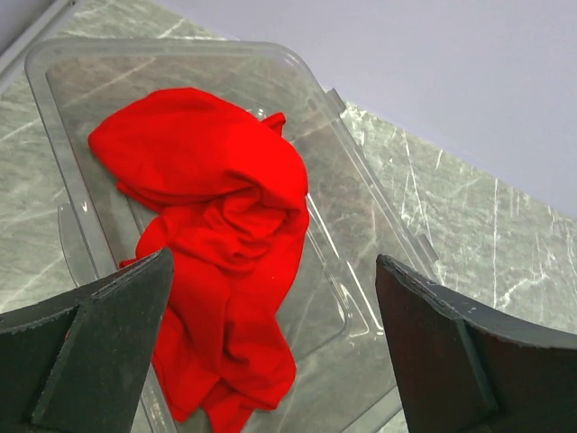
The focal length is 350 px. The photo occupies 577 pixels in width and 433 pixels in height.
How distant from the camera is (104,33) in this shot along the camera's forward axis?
0.456 m

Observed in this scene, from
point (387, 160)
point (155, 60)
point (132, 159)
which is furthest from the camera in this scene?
point (387, 160)

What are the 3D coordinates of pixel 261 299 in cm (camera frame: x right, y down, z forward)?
(-2.6, 7.9, 34.6)

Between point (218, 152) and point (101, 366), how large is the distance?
0.264 meters

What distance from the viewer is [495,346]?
0.063 m

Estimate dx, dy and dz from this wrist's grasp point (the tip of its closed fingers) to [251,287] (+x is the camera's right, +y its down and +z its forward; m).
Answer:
(-0.031, 0.052, 0.208)

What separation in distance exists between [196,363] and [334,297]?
0.188 meters

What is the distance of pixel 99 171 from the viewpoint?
37.1 centimetres

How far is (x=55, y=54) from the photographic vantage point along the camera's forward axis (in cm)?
31.8

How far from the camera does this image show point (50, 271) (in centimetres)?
31.1

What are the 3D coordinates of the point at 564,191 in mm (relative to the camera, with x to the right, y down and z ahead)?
(585, -57, 735)

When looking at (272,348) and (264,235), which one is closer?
(272,348)

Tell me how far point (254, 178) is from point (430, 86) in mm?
407

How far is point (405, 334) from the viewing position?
0.112 meters

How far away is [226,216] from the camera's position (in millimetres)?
348

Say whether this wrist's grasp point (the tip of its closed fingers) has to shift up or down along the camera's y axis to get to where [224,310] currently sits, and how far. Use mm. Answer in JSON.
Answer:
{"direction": "down", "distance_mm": 59}

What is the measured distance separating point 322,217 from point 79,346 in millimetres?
405

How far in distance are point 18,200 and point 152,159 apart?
0.126 metres

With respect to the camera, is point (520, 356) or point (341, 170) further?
point (341, 170)

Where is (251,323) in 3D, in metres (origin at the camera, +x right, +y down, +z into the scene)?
(-0.032, 0.092, 0.311)

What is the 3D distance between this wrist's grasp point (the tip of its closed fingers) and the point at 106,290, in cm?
6.8

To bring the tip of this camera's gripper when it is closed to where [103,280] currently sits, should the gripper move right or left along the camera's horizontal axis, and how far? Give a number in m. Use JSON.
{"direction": "left", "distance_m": 0.051}

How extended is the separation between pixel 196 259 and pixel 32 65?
0.214m

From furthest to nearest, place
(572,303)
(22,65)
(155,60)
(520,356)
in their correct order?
(572,303)
(155,60)
(22,65)
(520,356)

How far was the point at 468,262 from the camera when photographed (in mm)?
566

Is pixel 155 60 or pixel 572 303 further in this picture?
pixel 572 303

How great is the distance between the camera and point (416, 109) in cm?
62.1
